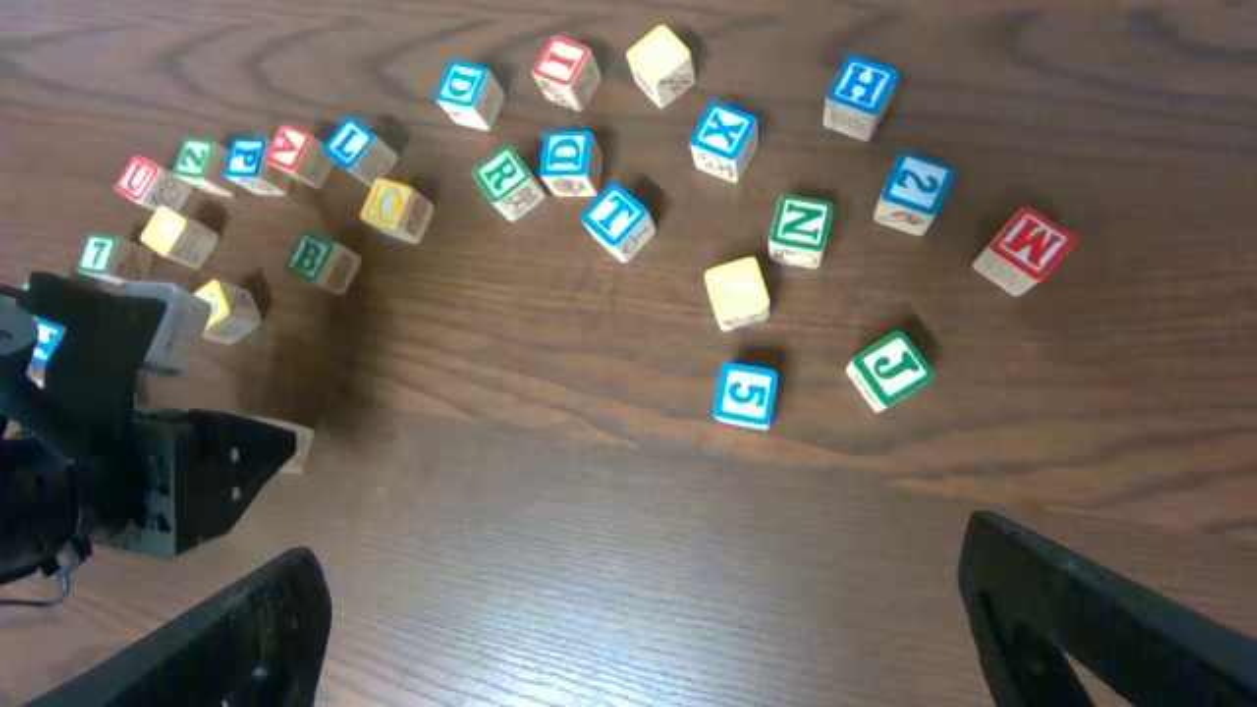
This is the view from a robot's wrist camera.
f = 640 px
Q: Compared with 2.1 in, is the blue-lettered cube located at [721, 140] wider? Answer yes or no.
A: No.
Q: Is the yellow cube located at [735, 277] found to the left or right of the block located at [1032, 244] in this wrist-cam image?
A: left
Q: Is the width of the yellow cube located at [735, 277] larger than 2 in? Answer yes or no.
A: No.
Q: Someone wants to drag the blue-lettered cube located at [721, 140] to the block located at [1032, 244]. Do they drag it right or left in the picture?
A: right
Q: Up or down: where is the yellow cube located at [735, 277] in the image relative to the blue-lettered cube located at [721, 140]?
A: down
